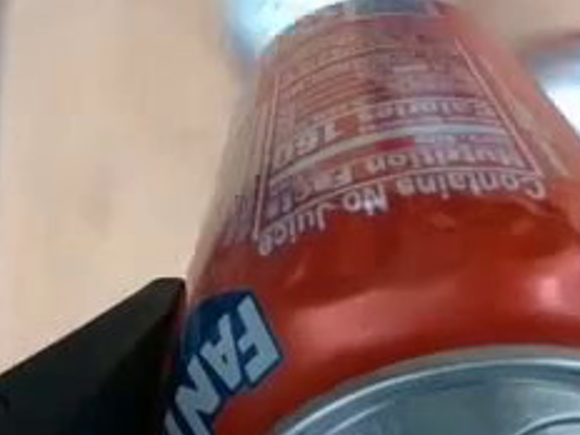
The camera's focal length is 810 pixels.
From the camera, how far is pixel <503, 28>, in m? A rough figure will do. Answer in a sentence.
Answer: In this image, the depth of pixel <503, 28> is roughly 0.33m.
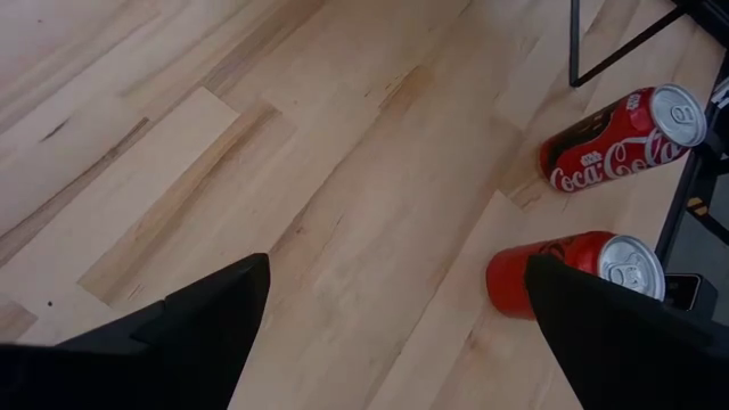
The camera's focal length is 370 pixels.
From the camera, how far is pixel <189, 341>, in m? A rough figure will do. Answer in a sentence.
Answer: In this image, the depth of pixel <189, 341> is roughly 0.07m.
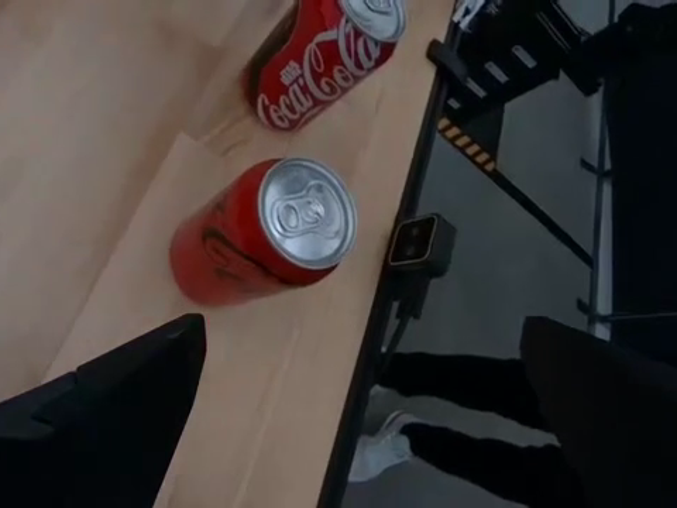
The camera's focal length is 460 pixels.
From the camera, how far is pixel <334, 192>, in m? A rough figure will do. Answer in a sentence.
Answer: In this image, the depth of pixel <334, 192> is roughly 0.23m.
